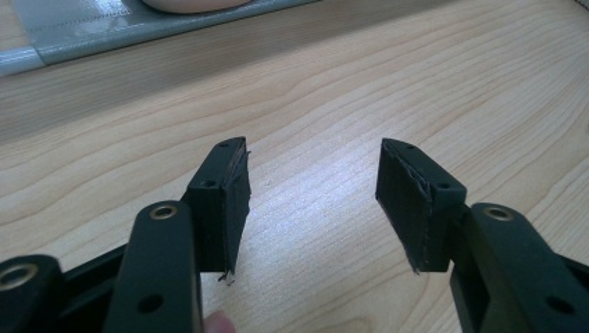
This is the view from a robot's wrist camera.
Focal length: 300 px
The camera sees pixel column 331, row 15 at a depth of 0.237 metres.
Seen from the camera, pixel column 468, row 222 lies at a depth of 0.072 metres.
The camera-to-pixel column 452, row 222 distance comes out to 0.077 metres.
